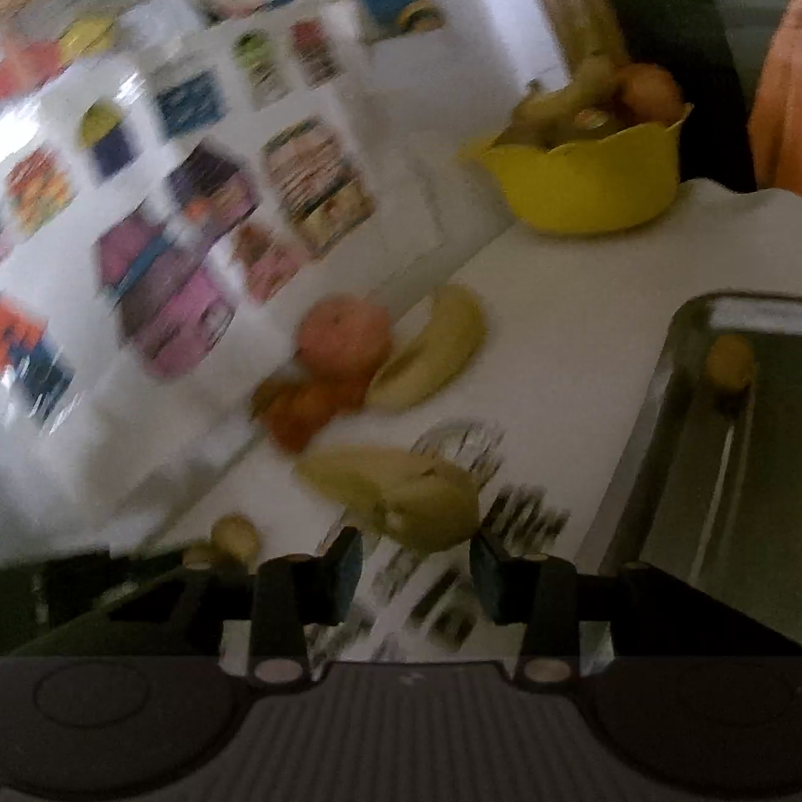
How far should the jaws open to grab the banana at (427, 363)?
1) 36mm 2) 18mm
1
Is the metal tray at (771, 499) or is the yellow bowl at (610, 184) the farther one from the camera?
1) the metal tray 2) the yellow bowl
2
